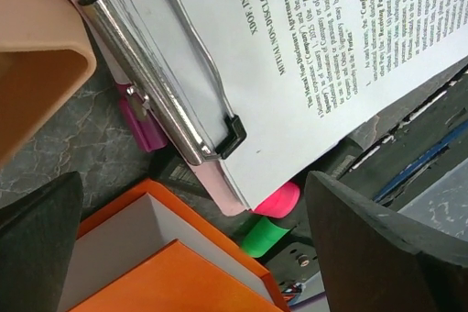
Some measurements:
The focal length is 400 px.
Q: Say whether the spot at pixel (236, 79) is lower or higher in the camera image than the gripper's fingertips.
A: higher
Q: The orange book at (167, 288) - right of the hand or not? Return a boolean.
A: false
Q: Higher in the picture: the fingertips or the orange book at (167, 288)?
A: the fingertips
